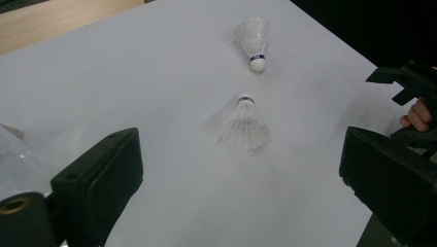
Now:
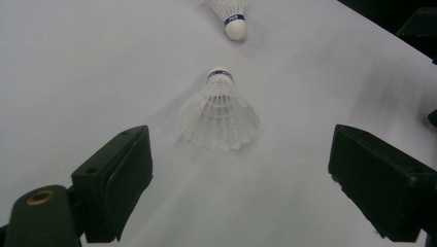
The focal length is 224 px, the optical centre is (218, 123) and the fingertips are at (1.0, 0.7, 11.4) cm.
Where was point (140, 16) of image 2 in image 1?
[191, 52]
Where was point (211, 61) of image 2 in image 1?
[239, 86]
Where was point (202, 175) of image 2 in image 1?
[231, 163]
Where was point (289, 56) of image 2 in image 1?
[294, 84]
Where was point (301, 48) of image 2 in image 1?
[304, 79]
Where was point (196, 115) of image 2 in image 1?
[229, 125]
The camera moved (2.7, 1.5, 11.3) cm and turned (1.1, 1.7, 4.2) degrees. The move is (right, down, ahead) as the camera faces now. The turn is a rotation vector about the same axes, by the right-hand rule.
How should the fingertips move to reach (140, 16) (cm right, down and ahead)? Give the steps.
Match in image 1: (191, 52)
Lens distortion: small
Corrected for the turn = (191, 52) rotated by (-1.1, -1.7, -4.2) degrees = (179, 59)
Disparity in y = 59 - 16 = 43 px
Pixels from centre = 59 - 123 = -64 px
Depth = (focal length * move down - pixels from centre * move ahead) / disparity = (224 * 1.5 - (-64) * 11.3) / 43 = (336 - (-723.2)) / 43 = 1059.2 / 43 = 24.6 cm
Right of the camera = (x - centre x) * depth / focal length = (140 - 218) * 24.6 / 224 = -8.6 cm
Down from the camera = (y - centre y) * depth / focal length = (16 - 123) * 24.6 / 224 = -11.8 cm
From the fingertips = (right, down, depth) - fingertips = (-8.6, -11.8, 24.6) - (1.0, 0.7, 11.4) = (-9.6, -12.5, 13.2) cm
Between the fingers? no
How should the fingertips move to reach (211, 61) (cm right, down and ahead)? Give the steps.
Match in image 1: (239, 86)
Lens distortion: small
Corrected for the turn = (239, 86) rotated by (-1.1, -1.7, -4.2) degrees = (230, 89)
Disparity in y = 89 - 61 = 28 px
Pixels from centre = 89 - 123 = -34 px
Depth = (focal length * move down - pixels from centre * move ahead) / disparity = (224 * 1.5 - (-34) * 11.3) / 28 = (336 - (-384.2)) / 28 = 720.2 / 28 = 25.7 cm
Right of the camera = (x - centre x) * depth / focal length = (211 - 218) * 25.7 / 224 = -0.8 cm
Down from the camera = (y - centre y) * depth / focal length = (61 - 123) * 25.7 / 224 = -7.1 cm
From the fingertips = (right, down, depth) - fingertips = (-0.8, -7.1, 25.7) - (1.0, 0.7, 11.4) = (-1.8, -7.8, 14.3) cm
Between the fingers? no
